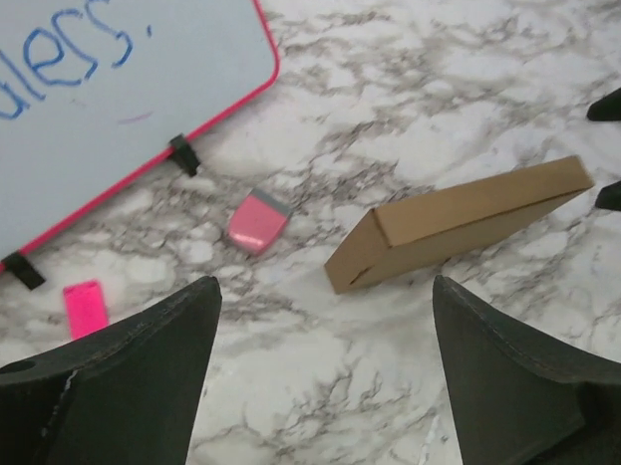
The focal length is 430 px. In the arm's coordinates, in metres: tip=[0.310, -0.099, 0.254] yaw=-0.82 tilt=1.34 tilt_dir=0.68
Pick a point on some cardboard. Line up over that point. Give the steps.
Cardboard: pixel (425, 228)
Going straight down, the gripper lands at: (258, 378)
Offset right in the image ≈ 0.090 m
Offset up in the image ≈ 0.079 m
Image right, in the arm's axes = (cos(yaw), sin(yaw)) = (cos(-0.82), sin(-0.82)) = (0.682, -0.731)
Image up, in the arm's axes = (-sin(yaw), cos(yaw)) = (0.731, 0.682)
Move = offset right × image right + offset up × image up = 0.090 × (0.682, -0.731) + 0.079 × (0.731, 0.682) = (0.119, -0.012) m
New position = tip + move = (0.310, -0.099) + (0.119, -0.012) = (0.429, -0.111) m
Length of the move = √(0.119² + (-0.012)²) = 0.120 m
Lined up before the move (within 0.02 m)? 0.120 ≥ 0.02, so no
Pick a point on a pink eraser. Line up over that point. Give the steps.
Pink eraser: pixel (82, 295)
Going straight down, the gripper lands at: (258, 378)
Offset right in the image ≈ -0.140 m
Offset up in the image ≈ 0.055 m
Image right, in the arm's axes = (cos(yaw), sin(yaw)) = (cos(-0.82), sin(-0.82)) = (0.682, -0.731)
Image up, in the arm's axes = (-sin(yaw), cos(yaw)) = (0.731, 0.682)
Move = offset right × image right + offset up × image up = -0.140 × (0.682, -0.731) + 0.055 × (0.731, 0.682) = (-0.055, 0.140) m
New position = tip + move = (0.310, -0.099) + (-0.055, 0.140) = (0.255, 0.041) m
Length of the move = √((-0.055)² + 0.140²) = 0.150 m
Lined up before the move (within 0.02 m)? 0.150 ≥ 0.02, so no
